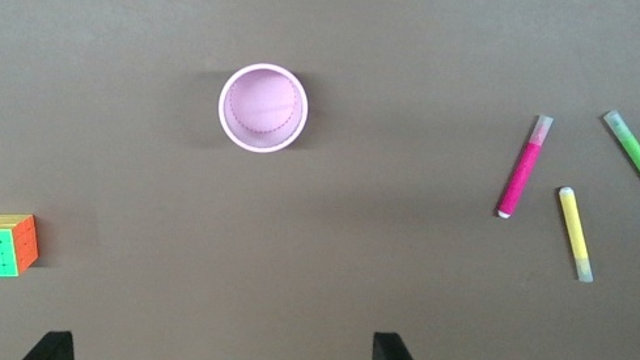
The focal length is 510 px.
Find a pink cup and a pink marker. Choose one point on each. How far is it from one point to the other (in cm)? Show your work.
Pink cup: pixel (265, 108), depth ~ 60.5 cm
Pink marker: pixel (522, 170), depth ~ 62.0 cm
Difference in the image plane ~ 32.6 cm
Depth difference = 62.0 - 60.5 = 1.5 cm
Straight-line distance = sqrt(difference in the image plane**2 + depth difference**2) = sqrt(32.6**2 + 1.5**2) = 32.6 cm
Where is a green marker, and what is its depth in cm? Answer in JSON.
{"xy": [613, 118], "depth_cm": 60.7}
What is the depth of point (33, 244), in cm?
63.9
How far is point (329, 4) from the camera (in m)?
0.584
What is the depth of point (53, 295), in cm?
66.9
